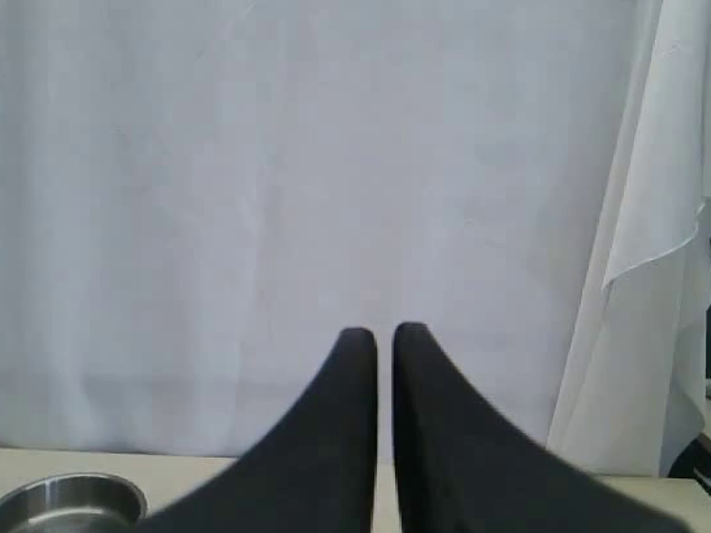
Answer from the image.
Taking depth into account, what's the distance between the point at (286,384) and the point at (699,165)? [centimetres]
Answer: 65 centimetres.
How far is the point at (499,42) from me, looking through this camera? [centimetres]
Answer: 84 centimetres.
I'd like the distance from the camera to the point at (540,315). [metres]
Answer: 0.94 metres.
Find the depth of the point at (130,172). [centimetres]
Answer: 87 centimetres.
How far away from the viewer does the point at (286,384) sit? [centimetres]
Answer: 96 centimetres.
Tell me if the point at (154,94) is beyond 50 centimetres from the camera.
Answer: Yes.
